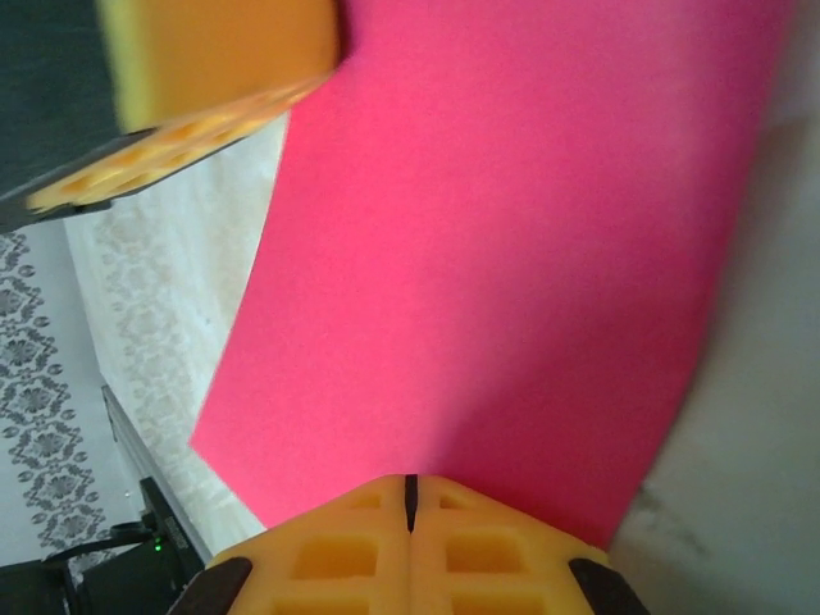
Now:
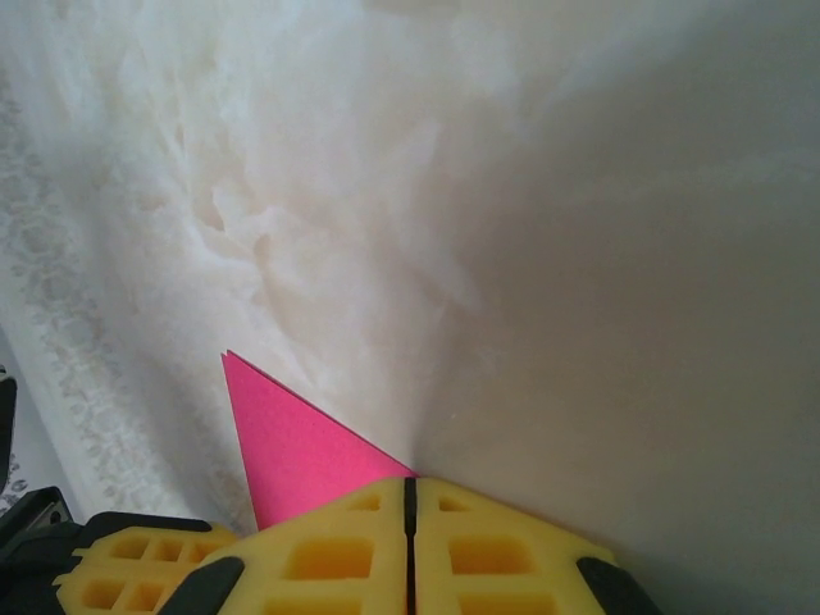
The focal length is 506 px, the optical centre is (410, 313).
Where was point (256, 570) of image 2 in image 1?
on the gripper
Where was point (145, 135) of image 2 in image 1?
out of view
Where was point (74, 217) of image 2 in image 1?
out of view
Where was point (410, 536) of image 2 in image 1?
on the gripper
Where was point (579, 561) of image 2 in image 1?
on the gripper
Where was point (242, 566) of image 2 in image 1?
on the gripper
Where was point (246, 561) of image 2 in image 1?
on the gripper
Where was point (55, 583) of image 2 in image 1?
out of view
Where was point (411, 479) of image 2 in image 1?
on the gripper
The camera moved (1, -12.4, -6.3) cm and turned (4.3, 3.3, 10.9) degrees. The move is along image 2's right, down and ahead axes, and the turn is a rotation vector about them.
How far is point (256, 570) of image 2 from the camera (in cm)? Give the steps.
Match in image 1: it moves with the camera, so can't triangulate
Estimated depth ≈ 6.1 cm
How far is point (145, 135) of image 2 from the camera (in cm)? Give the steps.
Match in image 1: out of view, so can't triangulate
Estimated depth ≈ 12.6 cm
